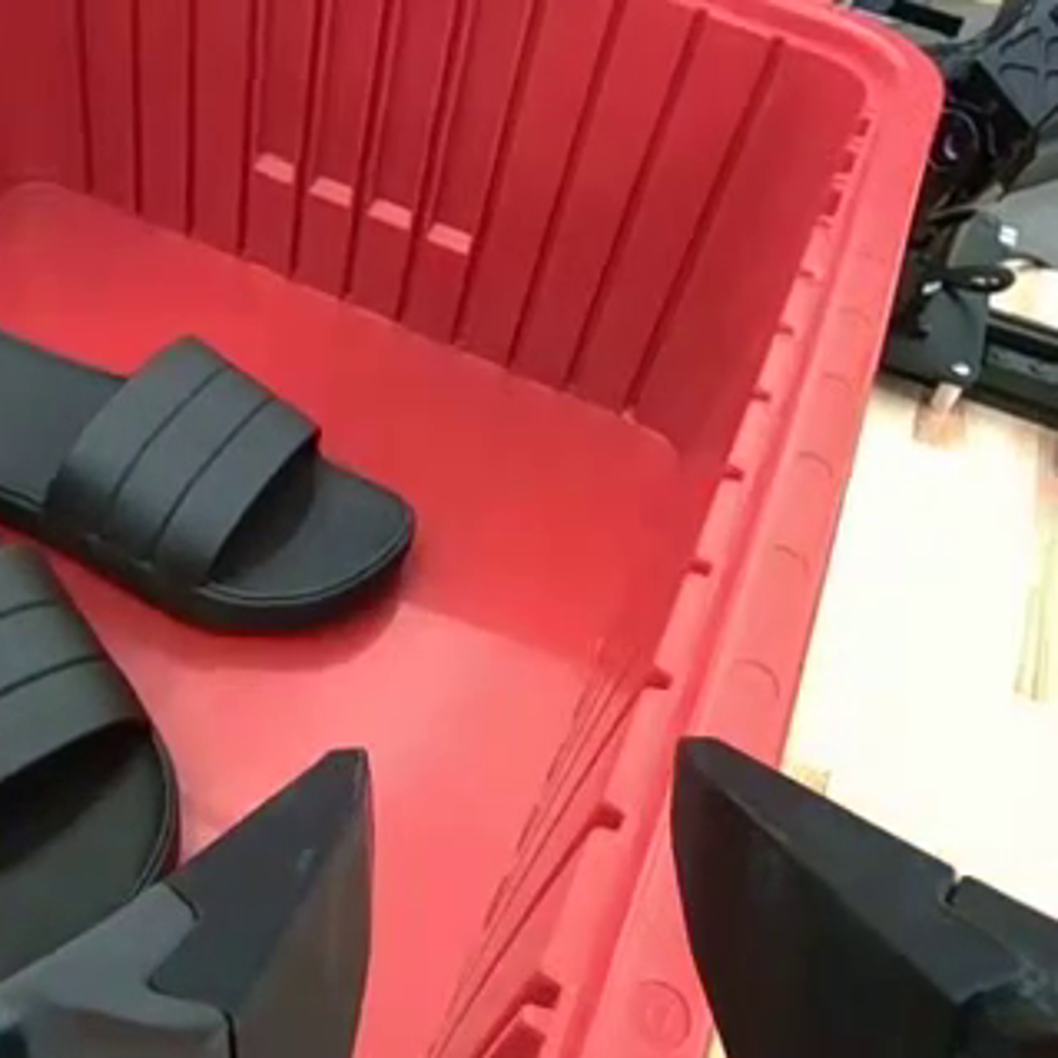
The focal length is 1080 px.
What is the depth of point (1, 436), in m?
0.430
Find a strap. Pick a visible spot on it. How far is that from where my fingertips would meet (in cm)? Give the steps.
Where the fingertips would meet: at (534, 795), depth ≈ 11.0 cm
Strap: at (180, 452), depth ≈ 40.2 cm
Ahead = object depth - fingertip depth = 40.2 - 11.0 = 29.2 cm
Right of the fingertips ≈ -10.5 cm
Down from the fingertips ≈ -7.7 cm
Straight-line distance = √(ahead² + right² + down²) = √(29.2² + (-10.5)² + (-7.7)²) = 32.0 cm
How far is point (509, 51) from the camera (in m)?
0.451
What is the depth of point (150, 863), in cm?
33.0
